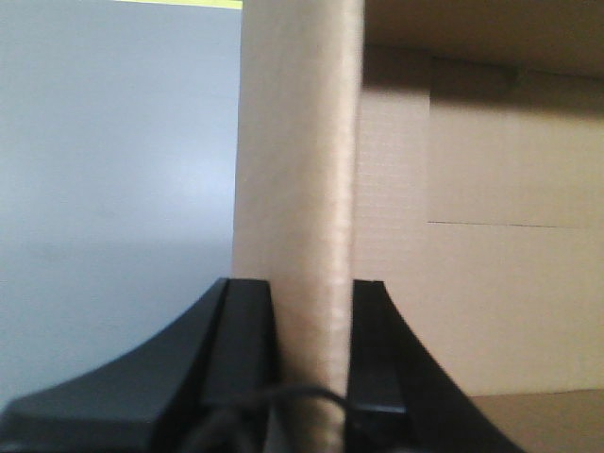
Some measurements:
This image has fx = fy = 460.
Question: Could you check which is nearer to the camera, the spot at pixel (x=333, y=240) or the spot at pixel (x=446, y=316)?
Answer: The spot at pixel (x=333, y=240)

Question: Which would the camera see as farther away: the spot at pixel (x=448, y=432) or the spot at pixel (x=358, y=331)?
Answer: The spot at pixel (x=358, y=331)

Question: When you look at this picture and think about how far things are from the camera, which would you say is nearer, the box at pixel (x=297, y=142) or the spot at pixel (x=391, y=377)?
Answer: The spot at pixel (x=391, y=377)

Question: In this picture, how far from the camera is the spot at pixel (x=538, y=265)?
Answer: Approximately 36.1 cm

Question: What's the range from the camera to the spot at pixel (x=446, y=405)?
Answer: Approximately 6.9 cm

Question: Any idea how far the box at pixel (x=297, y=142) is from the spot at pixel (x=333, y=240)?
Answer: Approximately 2.6 cm

